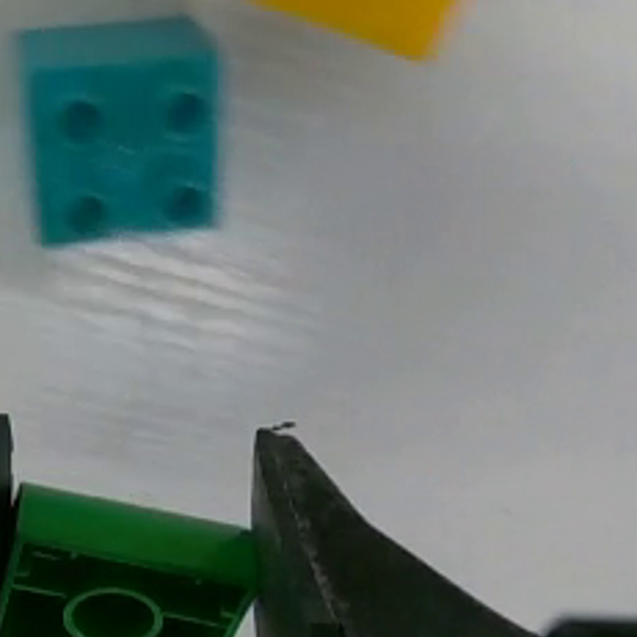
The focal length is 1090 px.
Which thirds line would the green lego at (111, 630) have to cross the centre of the frame to reach: left or right?
A) right
B) left

A)

If the items were listed from top to bottom as they appear in the image, would the teal lego at (122, 130) come after the green lego at (111, 630)?
A) no
B) yes

A)

